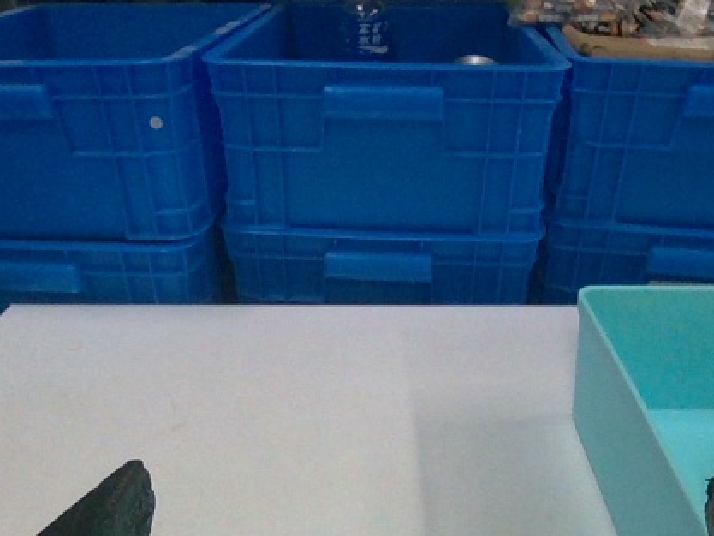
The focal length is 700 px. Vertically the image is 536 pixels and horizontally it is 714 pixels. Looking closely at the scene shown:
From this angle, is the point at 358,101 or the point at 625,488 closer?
the point at 625,488

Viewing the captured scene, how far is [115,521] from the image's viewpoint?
0.088 m

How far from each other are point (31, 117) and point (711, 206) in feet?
2.020

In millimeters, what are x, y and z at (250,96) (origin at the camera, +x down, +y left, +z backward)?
(-147, 91, -613)

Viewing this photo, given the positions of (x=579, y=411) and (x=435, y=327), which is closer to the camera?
(x=579, y=411)

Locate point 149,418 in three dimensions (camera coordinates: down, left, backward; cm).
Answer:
(11.0, 15.0, -50.2)

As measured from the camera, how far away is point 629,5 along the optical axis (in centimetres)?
79.5

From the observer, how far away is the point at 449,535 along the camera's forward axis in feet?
1.293

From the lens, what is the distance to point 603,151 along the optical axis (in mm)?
652

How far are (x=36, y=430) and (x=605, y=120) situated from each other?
1.775 ft

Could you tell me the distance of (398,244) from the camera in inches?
26.01

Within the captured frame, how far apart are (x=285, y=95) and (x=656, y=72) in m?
0.327

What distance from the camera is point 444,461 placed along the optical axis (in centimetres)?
45.2

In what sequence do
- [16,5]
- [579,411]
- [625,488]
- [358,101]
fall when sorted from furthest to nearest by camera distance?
[16,5]
[358,101]
[579,411]
[625,488]

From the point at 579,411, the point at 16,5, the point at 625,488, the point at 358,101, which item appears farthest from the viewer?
the point at 16,5

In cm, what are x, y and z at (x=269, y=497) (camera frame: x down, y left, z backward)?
(14.4, 5.4, -42.6)

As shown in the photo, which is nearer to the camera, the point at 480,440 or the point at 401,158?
the point at 480,440

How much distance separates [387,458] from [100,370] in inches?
9.82

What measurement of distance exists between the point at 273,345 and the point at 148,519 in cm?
48.8

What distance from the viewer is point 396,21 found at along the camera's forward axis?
95.7 centimetres

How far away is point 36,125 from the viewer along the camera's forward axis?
592mm

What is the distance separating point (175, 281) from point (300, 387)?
0.189 metres

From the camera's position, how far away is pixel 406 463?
0.451m
